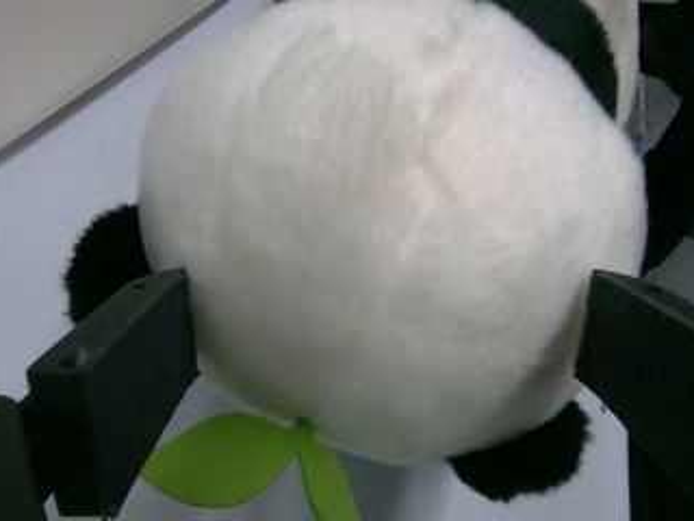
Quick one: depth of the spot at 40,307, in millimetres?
Maybe 175 millimetres.
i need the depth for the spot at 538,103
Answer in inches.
About 3.6 inches from the camera.
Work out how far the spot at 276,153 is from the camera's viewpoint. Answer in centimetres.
The camera is 8.4 centimetres from the spot at 276,153.
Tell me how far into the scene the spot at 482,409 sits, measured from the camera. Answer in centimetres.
Estimated at 9.1 centimetres.
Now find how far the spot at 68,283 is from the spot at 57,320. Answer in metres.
0.015 metres or so.
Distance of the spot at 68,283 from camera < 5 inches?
No.
